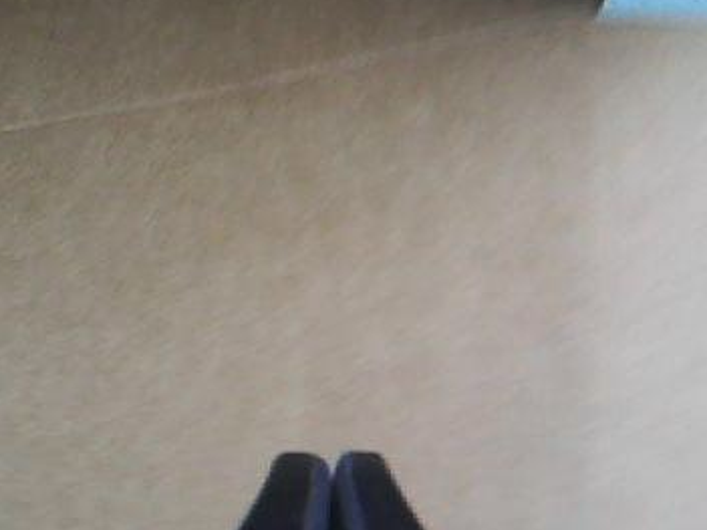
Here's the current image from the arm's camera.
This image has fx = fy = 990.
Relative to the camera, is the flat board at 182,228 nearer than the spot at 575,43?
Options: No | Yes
Yes
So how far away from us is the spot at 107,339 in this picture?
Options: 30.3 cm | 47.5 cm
30.3 cm
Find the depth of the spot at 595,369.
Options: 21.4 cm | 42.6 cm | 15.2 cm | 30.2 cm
30.2 cm
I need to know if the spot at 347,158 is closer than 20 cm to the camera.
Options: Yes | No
No
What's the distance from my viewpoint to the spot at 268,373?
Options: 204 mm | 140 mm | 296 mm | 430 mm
296 mm
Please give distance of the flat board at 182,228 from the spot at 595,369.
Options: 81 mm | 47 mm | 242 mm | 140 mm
140 mm
